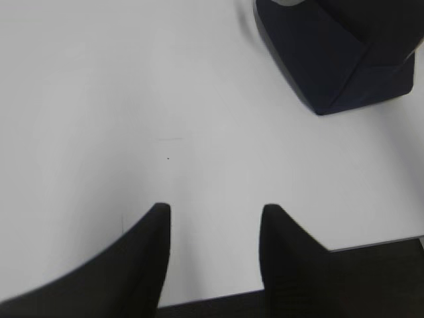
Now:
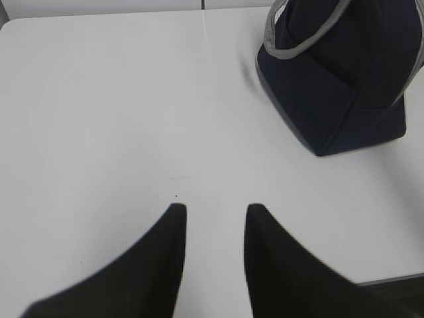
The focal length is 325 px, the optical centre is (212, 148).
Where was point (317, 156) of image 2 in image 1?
[318, 114]
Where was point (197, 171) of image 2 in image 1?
[191, 132]
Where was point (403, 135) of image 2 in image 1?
[408, 92]
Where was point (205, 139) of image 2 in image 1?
[199, 97]
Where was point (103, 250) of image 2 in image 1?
[95, 217]
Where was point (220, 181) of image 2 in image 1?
[215, 144]
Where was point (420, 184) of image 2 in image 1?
[423, 144]
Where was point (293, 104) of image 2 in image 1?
[294, 58]
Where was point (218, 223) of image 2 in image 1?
[215, 188]
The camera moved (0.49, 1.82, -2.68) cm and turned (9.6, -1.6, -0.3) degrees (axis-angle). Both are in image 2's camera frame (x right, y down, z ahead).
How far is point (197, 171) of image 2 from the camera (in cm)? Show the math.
Same point in image 1: (191, 132)
Lens distortion: small
Corrected for the turn = (191, 132) rotated by (-9.6, 1.6, 0.3) degrees = (200, 187)
Shift in y = 187 - 171 = 16 px
Pixels from centre = 187 - 148 = 39 px
Depth = (focal length * move down - pixels from centre * move ahead) / shift = (325 * 1.82 - 39 * (-2.68)) / 16 = (591.5 - (-104.52)) / 16 = 696.02 / 16 = 43.5 cm
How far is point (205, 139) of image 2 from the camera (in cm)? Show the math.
Same point in image 1: (199, 97)
Lens distortion: small
Corrected for the turn = (199, 97) rotated by (-9.6, 1.6, 0.3) degrees = (208, 152)
Shift in y = 152 - 139 = 13 px
Pixels from centre = 152 - 148 = 4 px
Depth = (focal length * move down - pixels from centre * move ahead) / shift = (325 * 1.82 - 4 * (-2.68)) / 13 = (591.5 - (-10.72)) / 13 = 602.22 / 13 = 46.3 cm
